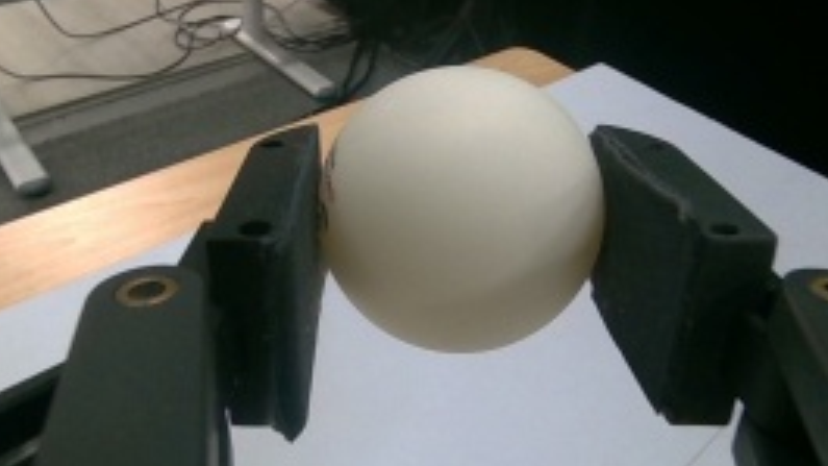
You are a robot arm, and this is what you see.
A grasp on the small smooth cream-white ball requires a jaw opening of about 1.7 inches.
